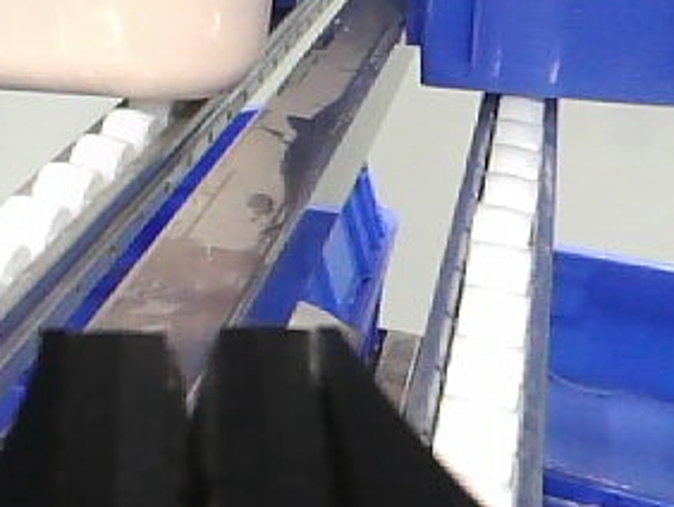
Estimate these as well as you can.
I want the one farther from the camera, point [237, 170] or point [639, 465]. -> point [639, 465]
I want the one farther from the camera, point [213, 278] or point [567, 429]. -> point [567, 429]
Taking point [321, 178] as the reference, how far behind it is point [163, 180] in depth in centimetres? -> 7.5
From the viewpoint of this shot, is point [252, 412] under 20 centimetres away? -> yes
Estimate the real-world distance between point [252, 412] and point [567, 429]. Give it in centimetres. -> 110.5
